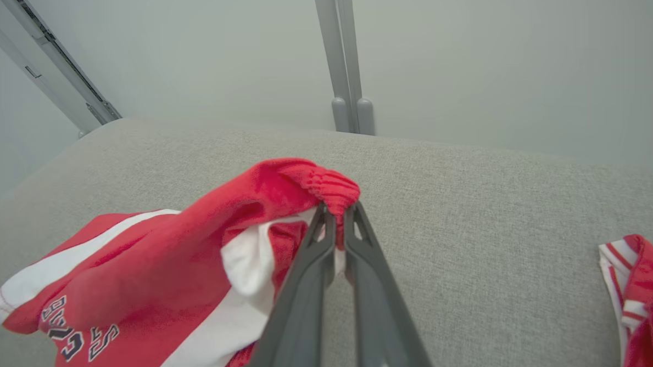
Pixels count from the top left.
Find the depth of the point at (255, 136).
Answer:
412 mm
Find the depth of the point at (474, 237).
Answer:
227 mm
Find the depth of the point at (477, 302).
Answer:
191 mm
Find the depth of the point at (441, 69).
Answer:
547 mm
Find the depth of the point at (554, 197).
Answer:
244 mm
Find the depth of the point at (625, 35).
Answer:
396 mm
